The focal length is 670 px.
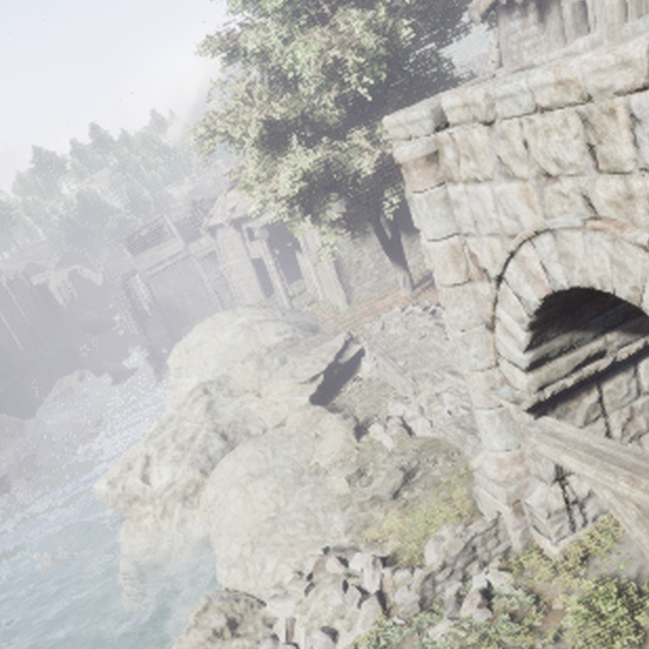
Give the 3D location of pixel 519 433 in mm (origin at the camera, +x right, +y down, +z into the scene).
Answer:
(2882, 1632, 9672)

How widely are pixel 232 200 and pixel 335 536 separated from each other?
3764cm

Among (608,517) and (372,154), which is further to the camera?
(372,154)

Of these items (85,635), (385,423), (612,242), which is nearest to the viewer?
(612,242)

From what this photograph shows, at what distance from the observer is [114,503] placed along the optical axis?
20.4 meters

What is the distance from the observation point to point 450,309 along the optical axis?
9474mm

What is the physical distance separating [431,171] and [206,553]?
14384 mm

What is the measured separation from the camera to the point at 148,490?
20238 mm

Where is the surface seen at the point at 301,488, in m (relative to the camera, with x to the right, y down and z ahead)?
(-0.57, 4.09, 16.18)

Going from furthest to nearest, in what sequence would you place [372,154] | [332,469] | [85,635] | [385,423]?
[372,154] > [85,635] > [385,423] > [332,469]

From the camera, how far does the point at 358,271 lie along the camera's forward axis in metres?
34.1

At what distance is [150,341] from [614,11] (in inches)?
2035

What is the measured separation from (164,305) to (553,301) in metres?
57.9

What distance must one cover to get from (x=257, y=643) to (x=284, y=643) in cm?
66

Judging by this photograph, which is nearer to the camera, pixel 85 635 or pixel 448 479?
pixel 448 479

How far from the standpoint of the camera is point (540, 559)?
30.8ft

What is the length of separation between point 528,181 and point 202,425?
17.3m

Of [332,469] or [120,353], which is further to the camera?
[120,353]

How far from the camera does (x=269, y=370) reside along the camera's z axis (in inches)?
977

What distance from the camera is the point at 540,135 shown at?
6.76 meters

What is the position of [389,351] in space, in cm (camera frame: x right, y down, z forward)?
(200, 95, 2061)

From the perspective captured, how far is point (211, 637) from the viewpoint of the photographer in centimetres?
1226

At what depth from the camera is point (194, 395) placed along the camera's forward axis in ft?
79.6
